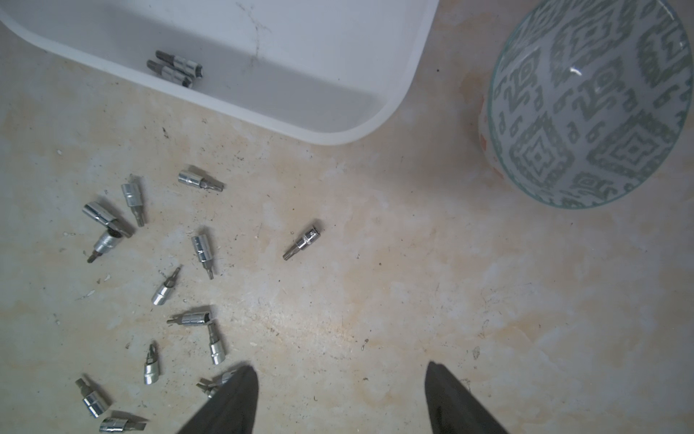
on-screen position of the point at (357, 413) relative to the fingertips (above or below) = below
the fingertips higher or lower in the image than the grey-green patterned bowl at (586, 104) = lower
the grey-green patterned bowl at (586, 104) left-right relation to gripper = right
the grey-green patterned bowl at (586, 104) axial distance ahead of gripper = 0.14 meters
